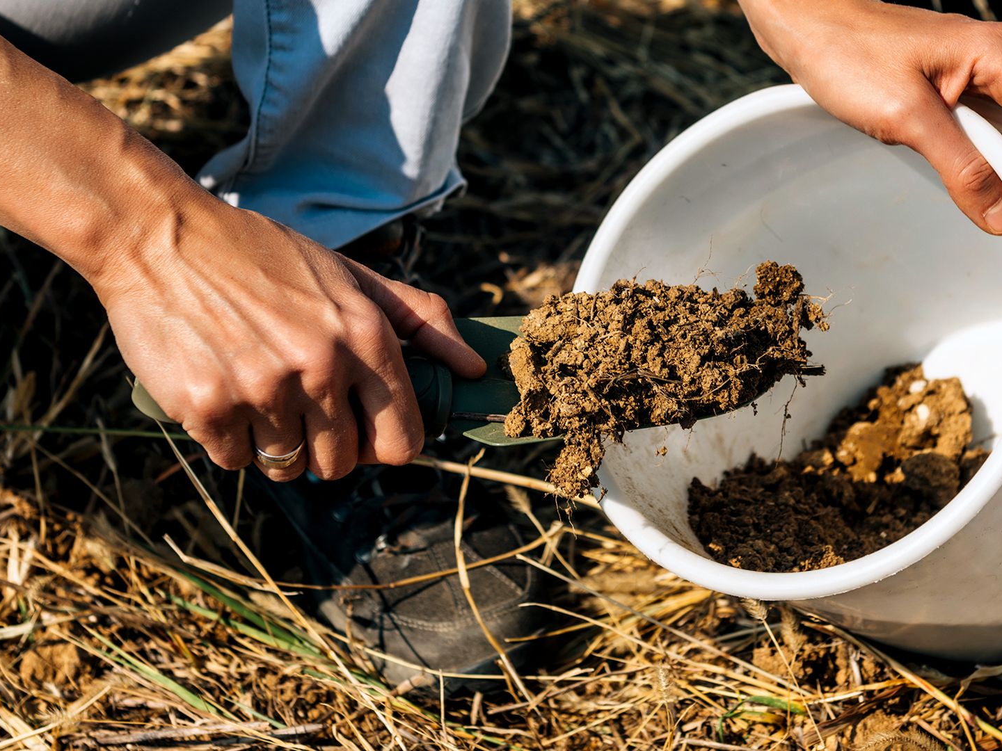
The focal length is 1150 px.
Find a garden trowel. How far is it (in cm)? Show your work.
Location: (458, 391)
Opposite edges: (132, 401), (822, 369)
Span in the image = sqrt((822 - 132)^2 + (401 - 369)^2) = 691 px
Real span ≈ 28.9 cm
Depth = focal length * real span / span in the image = 1150 * 28.9 / 691 = 48.1 cm
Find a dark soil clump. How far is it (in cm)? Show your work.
Location: (650, 359)
Opposite edges: (504, 424), (822, 309)
Span in the image = sqrt((822 - 504)^2 + (424 - 309)^2) = 338 px
Real span ≈ 14.0 cm
Depth = focal length * real span / span in the image = 1150 * 14.0 / 338 = 47.6 cm
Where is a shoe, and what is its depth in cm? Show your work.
Location: (405, 549)
Opposite edges: (250, 475), (530, 659)
Span in the image = sqrt((530 - 250)^2 + (659 - 475)^2) = 335 px
Real span ≈ 18.3 cm
Depth = focal length * real span / span in the image = 1150 * 18.3 / 335 = 62.8 cm
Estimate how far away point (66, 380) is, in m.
0.727
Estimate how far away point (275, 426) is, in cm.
45.5
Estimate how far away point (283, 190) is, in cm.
61.7
